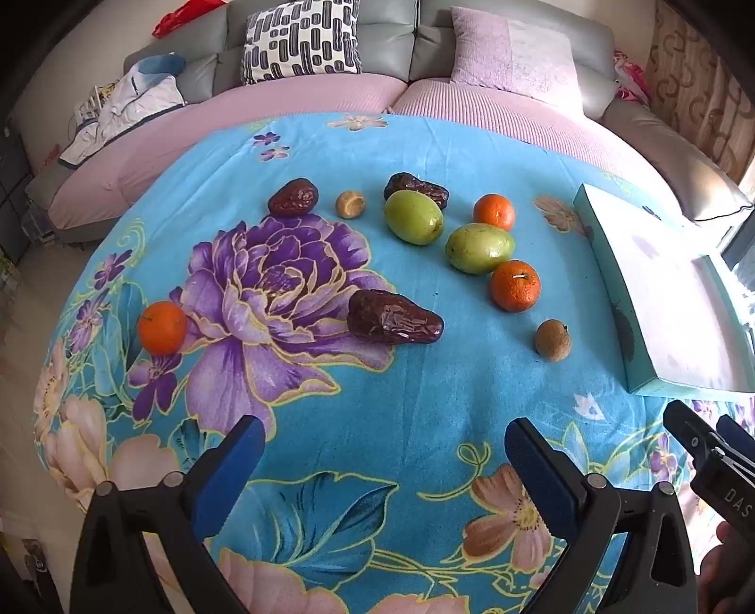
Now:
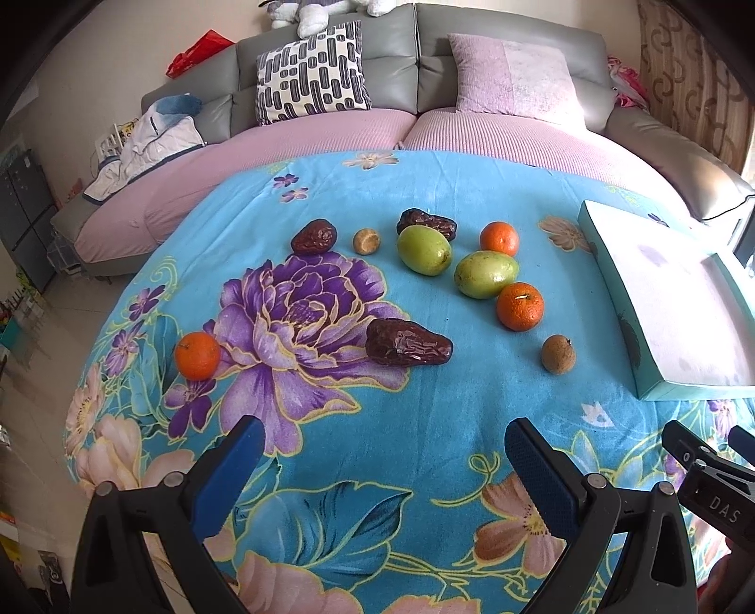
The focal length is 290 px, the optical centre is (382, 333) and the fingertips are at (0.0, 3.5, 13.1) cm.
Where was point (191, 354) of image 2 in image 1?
[156, 325]
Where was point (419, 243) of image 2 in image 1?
[409, 210]
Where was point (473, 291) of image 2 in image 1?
[466, 265]
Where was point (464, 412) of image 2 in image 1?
[453, 397]
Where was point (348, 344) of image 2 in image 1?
[327, 316]
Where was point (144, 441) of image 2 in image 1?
[108, 424]
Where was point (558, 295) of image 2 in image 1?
[552, 277]
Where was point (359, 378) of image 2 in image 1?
[339, 355]
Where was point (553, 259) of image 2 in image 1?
[548, 238]
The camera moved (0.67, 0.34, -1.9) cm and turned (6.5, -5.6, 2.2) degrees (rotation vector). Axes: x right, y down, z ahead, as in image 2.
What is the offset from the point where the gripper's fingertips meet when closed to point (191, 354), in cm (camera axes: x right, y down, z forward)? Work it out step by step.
Same point in image 1: (156, 325)
Lens distortion: too large to triangulate
Estimated depth ~ 17.8 cm
Right of the camera ~ -13.9 cm
Down from the camera ~ 1.5 cm
From the fingertips = (right, down, depth) - fingertips = (-13.9, 1.5, 17.8) - (0.0, 3.5, 13.1) = (-13.9, -2.0, 4.7) cm
Would closing now pinch that exact spot? no
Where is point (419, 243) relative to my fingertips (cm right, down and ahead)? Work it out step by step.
Same point in image 1: (409, 210)
Lens distortion: small
Corrected for the turn = (409, 210) rotated by (-6.5, 5.6, -2.2) degrees = (432, 244)
Parallax in x = 432 - 419 = 13 px
Pixels from centre = 432 - 382 = 50 px
Depth = (focal length * move right - pixels from centre * move ahead) / parallax = (290 * 0.67 - 50 * (-1.9)) / 13 = (194.3 - (-95)) / 13 = 289.3 / 13 = 22.3 cm
Right of the camera ~ 2.9 cm
Down from the camera ~ -7.1 cm
From the fingertips = (right, down, depth) - fingertips = (2.9, -7.1, 22.3) - (0.0, 3.5, 13.1) = (2.9, -10.6, 9.2) cm
Would closing now pinch that exact spot? no
